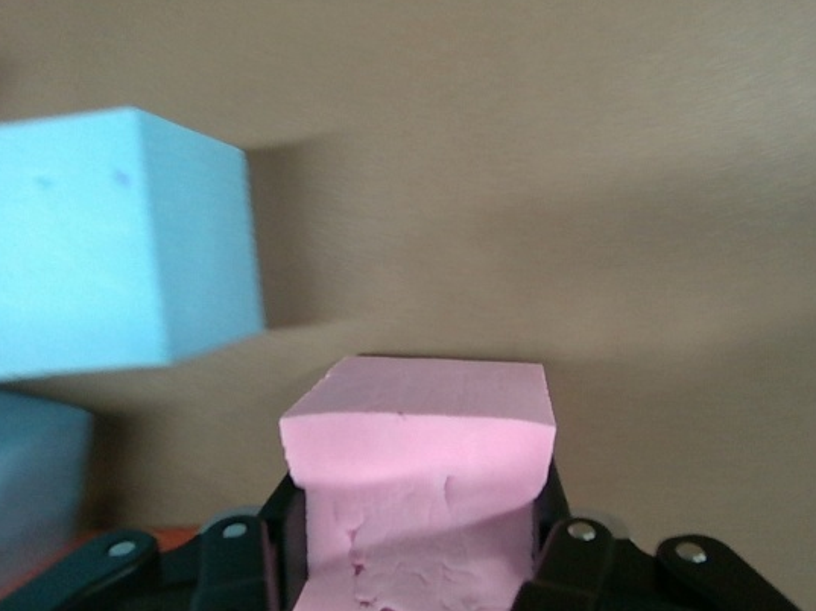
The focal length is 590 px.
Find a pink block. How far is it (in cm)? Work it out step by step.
Location: (418, 459)
Edge pixels: (307, 496), (535, 496)
Apparent size = 535 - 307 = 228 px
Physical size ~ 5.1 cm
Distance = focal length * physical size / apparent size = 590 * 5.1 / 228 = 13.2 cm
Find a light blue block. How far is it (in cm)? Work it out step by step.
Location: (114, 262)
Edge pixels: (94, 112), (118, 366)
Apparent size = sqrt((118 - 94)**2 + (366 - 112)**2) = 255 px
Physical size ~ 5.9 cm
Distance = focal length * physical size / apparent size = 590 * 5.9 / 255 = 13.7 cm
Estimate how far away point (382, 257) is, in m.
0.191
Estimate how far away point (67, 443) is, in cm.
19.1
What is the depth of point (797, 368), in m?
0.188
